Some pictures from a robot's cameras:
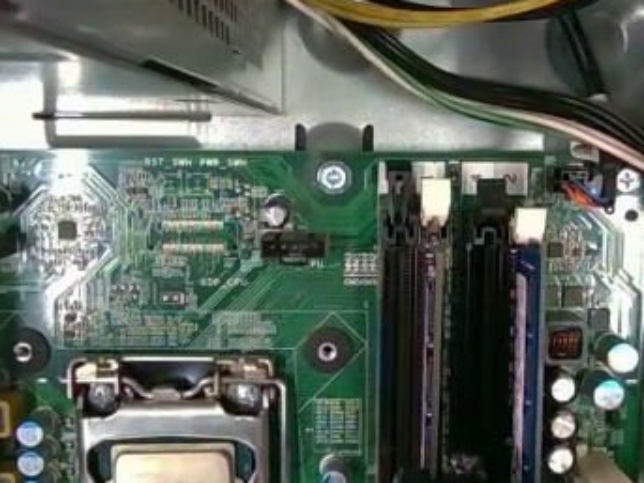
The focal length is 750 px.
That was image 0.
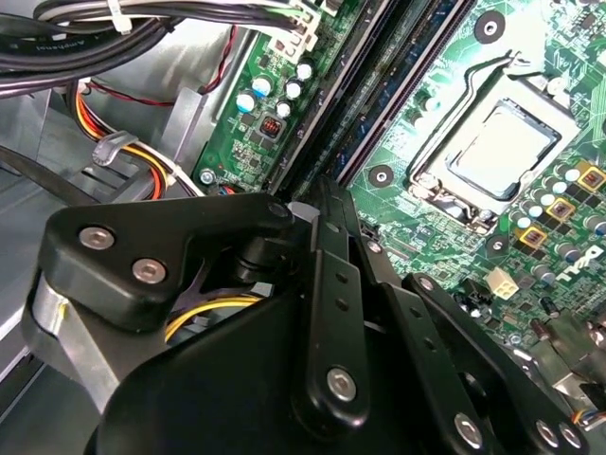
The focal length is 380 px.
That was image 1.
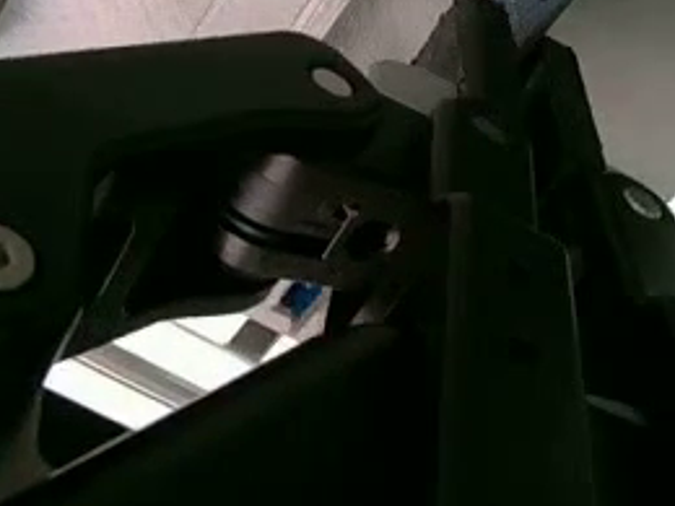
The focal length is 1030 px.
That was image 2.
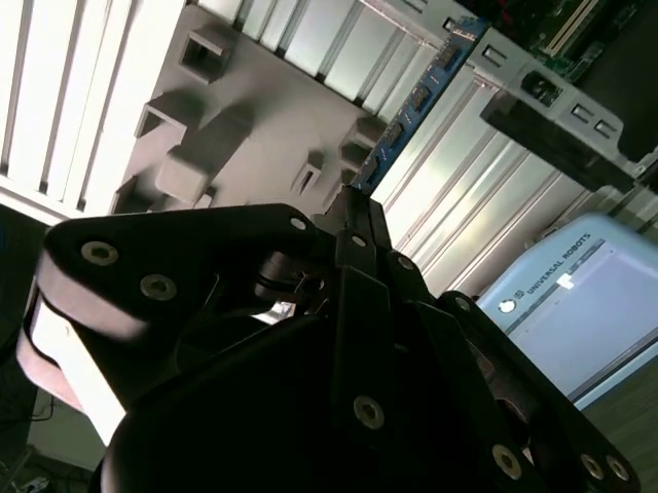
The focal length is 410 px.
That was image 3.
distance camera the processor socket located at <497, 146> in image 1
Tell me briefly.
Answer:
Estimated at 168 mm.
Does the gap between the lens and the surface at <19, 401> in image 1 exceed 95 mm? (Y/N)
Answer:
Y
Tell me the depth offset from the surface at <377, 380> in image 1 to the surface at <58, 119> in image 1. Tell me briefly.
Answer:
The surface at <58, 119> in image 1 sits 102 mm further back.
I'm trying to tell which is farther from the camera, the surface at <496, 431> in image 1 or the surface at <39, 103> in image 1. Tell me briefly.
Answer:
I'd go with the surface at <39, 103> in image 1.
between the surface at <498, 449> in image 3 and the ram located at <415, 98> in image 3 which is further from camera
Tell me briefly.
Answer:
The ram located at <415, 98> in image 3, I'd say.
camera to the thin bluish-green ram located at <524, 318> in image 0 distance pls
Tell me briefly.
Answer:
Close to 162 mm.
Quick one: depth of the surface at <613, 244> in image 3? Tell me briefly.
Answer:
I'd say 381 mm.
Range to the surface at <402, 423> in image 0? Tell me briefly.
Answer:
The camera is 185 mm from the surface at <402, 423> in image 0.
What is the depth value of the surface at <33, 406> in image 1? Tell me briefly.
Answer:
Roughly 167 mm.
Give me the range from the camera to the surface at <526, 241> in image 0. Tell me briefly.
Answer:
About 163 mm from the camera.
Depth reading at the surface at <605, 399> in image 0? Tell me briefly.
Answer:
180 mm or so.
